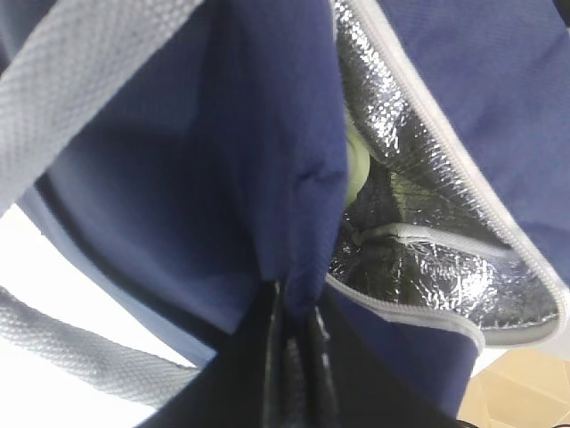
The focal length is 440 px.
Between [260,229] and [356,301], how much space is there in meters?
0.046

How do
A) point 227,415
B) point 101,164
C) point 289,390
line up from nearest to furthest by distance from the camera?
point 227,415
point 289,390
point 101,164

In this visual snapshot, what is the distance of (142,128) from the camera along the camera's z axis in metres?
0.122

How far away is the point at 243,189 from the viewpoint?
13.0cm

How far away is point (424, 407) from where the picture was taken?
6.5 cm

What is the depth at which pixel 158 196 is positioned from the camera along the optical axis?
13.1 cm

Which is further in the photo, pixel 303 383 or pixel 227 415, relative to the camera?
pixel 303 383

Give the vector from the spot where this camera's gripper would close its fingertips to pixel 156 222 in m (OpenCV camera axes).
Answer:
(-0.042, -0.025, 0.014)

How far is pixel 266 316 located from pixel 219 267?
0.159 feet

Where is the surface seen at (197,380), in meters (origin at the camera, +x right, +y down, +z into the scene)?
(-0.015, 0.030, 0.074)

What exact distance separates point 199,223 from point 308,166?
0.043 m

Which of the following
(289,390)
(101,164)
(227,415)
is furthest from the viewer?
(101,164)

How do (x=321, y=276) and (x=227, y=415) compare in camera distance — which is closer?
(x=227, y=415)

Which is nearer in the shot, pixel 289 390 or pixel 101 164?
pixel 289 390

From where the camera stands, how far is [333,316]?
0.316 ft

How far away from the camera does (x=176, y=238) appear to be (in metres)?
0.137

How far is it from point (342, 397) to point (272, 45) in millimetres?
75

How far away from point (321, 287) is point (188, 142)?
0.185ft

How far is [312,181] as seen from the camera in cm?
11.3

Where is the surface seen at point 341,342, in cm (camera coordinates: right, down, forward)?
(1.1, 2.8, 8.6)

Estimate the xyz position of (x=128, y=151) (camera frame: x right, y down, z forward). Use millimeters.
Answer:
(-44, -14, 124)

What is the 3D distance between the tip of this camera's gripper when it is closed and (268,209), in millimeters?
30

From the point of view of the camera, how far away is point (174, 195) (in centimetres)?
13.1

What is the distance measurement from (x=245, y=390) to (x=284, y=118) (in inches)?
2.54

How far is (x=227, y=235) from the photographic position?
0.138 m
